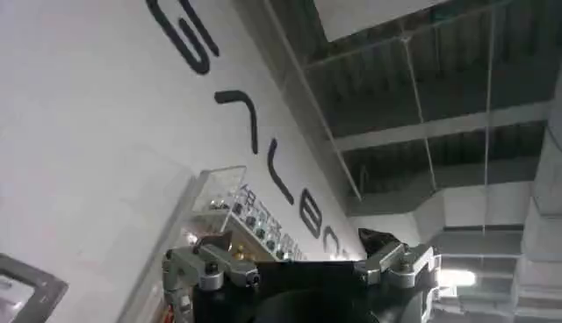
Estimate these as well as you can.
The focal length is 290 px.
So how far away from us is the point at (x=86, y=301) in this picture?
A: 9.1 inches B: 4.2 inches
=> A
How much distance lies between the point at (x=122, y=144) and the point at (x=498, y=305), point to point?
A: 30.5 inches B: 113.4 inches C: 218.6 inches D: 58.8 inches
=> D
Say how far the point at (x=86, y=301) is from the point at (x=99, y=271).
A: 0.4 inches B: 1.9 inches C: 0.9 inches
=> C
